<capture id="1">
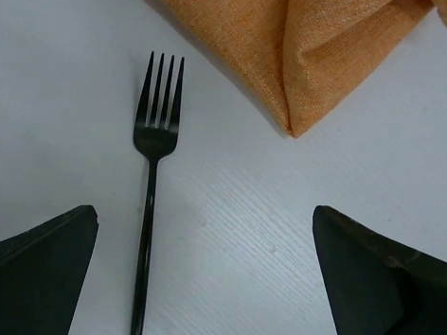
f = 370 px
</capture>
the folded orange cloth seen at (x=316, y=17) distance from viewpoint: 8.2 in.
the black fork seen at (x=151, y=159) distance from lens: 8.8 in.
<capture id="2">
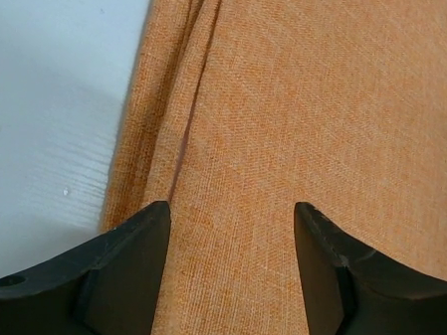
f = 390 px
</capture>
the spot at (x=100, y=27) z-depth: 8.2 in.
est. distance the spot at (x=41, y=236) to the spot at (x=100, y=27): 4.3 in.
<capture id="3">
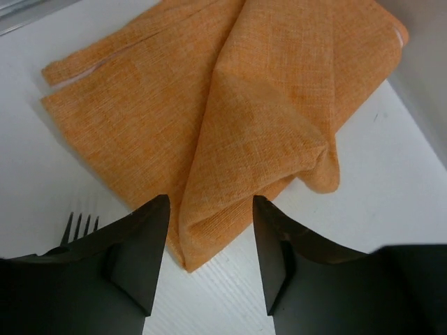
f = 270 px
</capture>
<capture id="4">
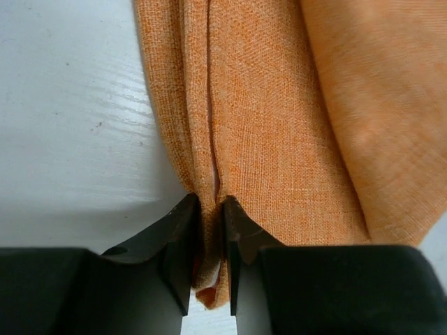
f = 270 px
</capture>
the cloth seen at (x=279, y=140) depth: 6.6 in.
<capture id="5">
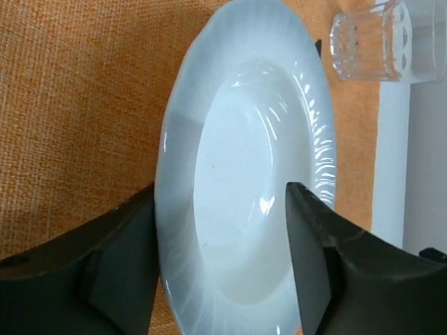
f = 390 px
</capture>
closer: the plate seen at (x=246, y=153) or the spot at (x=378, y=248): The spot at (x=378, y=248).
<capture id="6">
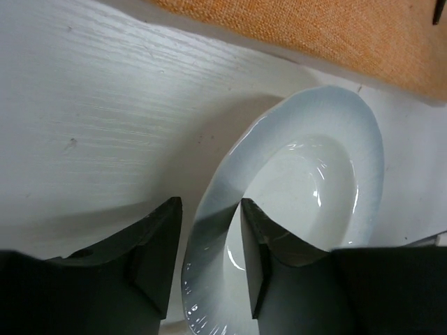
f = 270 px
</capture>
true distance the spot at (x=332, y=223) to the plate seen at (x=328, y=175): 1.7 in.
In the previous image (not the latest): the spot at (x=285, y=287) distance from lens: 8.7 in.
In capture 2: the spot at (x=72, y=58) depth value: 7.9 in.
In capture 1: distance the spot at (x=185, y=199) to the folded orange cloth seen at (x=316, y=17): 5.1 in.
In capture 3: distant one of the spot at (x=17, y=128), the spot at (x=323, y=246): The spot at (x=17, y=128).
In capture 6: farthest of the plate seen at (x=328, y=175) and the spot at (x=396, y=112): The spot at (x=396, y=112).
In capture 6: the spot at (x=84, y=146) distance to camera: 4.5 in.
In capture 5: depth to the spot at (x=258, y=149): 9.1 in.
